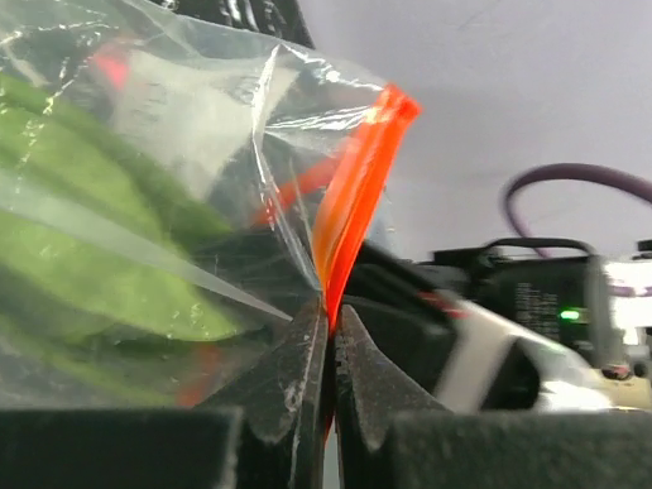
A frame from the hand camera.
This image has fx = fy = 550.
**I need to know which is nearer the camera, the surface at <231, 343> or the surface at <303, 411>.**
surface at <303, 411>

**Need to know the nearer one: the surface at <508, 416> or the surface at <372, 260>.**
surface at <508, 416>

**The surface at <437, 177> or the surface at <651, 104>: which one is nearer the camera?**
surface at <651, 104>

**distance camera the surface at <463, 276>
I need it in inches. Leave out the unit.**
12.7

